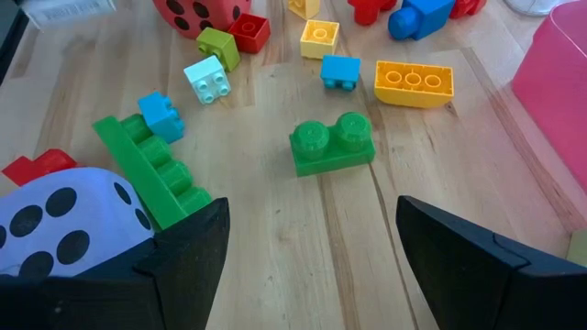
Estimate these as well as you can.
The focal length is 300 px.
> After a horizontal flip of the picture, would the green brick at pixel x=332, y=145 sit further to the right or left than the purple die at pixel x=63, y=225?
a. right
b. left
b
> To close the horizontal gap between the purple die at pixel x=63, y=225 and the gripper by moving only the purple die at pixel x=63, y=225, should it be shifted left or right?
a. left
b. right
b
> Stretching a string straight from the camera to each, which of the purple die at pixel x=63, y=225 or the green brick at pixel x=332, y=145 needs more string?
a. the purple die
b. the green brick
b
